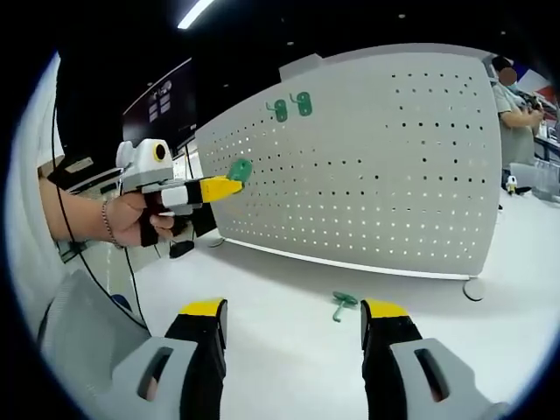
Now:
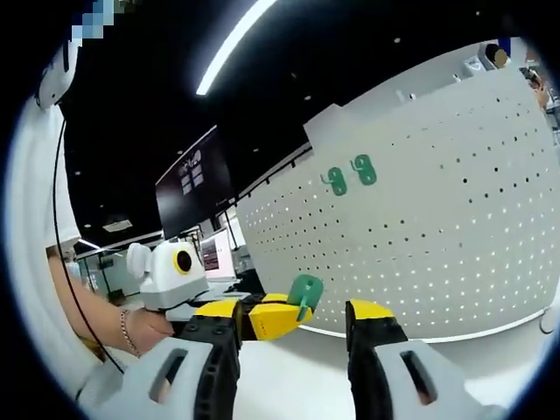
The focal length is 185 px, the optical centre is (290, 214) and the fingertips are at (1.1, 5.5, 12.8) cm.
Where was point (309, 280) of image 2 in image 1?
[242, 163]
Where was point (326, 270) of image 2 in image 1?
[263, 186]
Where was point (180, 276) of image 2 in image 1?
[156, 163]
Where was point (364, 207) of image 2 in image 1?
[300, 134]
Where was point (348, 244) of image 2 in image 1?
[283, 163]
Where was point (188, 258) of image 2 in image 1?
[163, 151]
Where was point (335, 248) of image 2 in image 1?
[272, 166]
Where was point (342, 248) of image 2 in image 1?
[277, 165]
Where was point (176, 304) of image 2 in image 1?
[150, 182]
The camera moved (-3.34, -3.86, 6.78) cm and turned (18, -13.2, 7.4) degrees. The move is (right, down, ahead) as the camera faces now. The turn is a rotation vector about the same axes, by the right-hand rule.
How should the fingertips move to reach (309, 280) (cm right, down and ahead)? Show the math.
Same point in image 1: (242, 163)
Lens distortion: too large to triangulate
Depth by eye ≈ 14.0 cm
Right of the camera ≈ 1.5 cm
Down from the camera ≈ 5.3 cm
From the fingertips = (right, down, depth) - fingertips = (1.5, 5.3, 14.0) - (1.1, 5.5, 12.8) = (0.4, -0.2, 1.2) cm
Would closing now pinch that exact spot? maybe
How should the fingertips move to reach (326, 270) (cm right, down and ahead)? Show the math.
Same point in image 1: (263, 186)
Lens distortion: too large to triangulate
Depth by eye ≈ 33.3 cm
Right of the camera ≈ 6.8 cm
Down from the camera ≈ 10.6 cm
From the fingertips = (right, down, depth) - fingertips = (6.8, 10.6, 33.3) - (1.1, 5.5, 12.8) = (5.7, 5.1, 20.5) cm
Would closing now pinch that exact spot? no
